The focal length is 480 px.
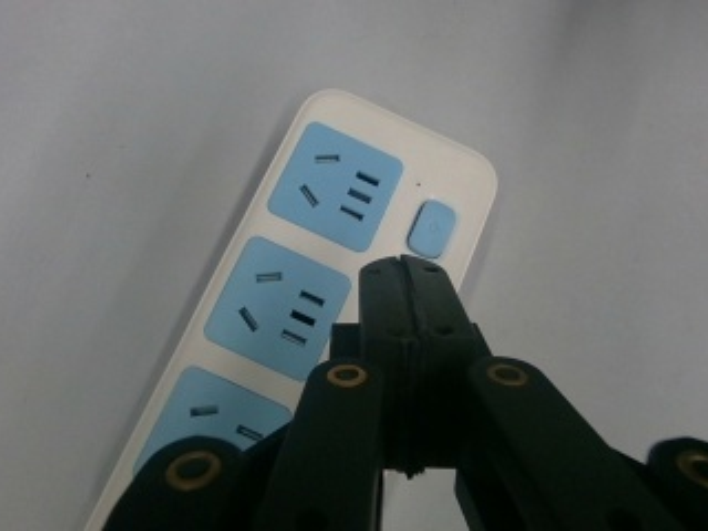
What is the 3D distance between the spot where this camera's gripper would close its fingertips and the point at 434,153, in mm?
64

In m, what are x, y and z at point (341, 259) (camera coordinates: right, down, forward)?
(-0.004, -0.002, 0.148)

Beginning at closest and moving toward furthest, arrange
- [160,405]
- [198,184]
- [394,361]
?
[394,361] → [160,405] → [198,184]

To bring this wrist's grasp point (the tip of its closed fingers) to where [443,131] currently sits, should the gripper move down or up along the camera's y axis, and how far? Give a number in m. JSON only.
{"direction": "up", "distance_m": 0.061}

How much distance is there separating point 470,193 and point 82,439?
0.152 metres

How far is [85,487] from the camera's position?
0.156 meters

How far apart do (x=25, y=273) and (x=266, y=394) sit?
0.100m

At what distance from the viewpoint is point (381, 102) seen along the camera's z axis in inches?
7.51

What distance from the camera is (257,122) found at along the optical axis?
0.185 meters

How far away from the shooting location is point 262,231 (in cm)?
14.7

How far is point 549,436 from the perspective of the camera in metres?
0.057

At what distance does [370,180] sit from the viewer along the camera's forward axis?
0.153 metres

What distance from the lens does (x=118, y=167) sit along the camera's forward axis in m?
0.176

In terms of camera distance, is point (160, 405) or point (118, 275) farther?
point (118, 275)

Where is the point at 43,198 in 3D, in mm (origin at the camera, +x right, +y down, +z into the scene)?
(-112, -24, 172)

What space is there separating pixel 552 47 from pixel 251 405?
0.187m

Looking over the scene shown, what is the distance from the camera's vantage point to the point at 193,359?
0.455 feet

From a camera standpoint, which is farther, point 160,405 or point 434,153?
point 434,153

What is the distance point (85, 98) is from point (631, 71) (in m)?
0.223

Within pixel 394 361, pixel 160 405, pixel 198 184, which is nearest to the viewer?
pixel 394 361

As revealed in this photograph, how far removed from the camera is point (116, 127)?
0.179 metres

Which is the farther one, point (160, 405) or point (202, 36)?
point (202, 36)

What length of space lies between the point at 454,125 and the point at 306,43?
2.68 inches

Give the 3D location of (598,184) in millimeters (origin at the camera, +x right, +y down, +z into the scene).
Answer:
(99, -33, 193)

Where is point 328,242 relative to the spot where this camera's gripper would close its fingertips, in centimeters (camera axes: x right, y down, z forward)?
(-1.7, -1.5, 3.5)

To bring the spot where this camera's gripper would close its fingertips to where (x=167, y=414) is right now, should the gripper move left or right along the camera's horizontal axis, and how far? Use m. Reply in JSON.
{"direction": "left", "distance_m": 0.063}
